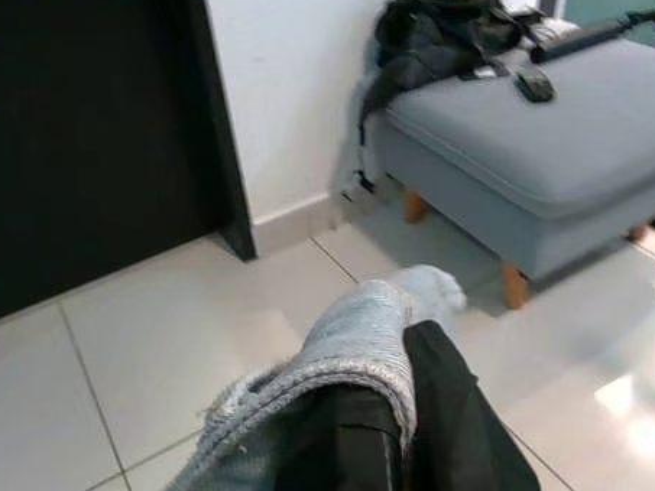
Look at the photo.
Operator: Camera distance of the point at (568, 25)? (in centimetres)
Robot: 124.1 cm
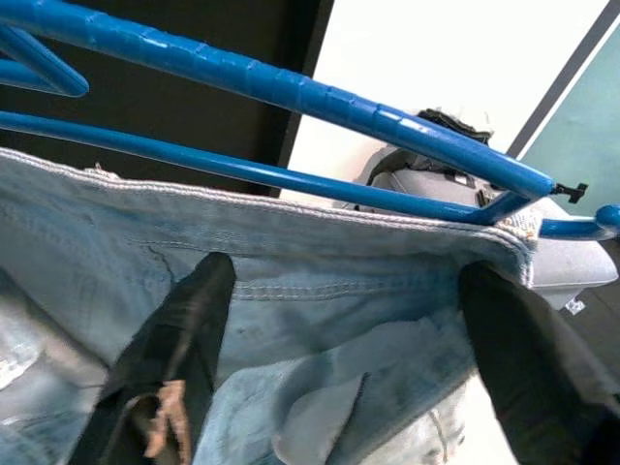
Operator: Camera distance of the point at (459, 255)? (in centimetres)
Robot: 9.9 cm
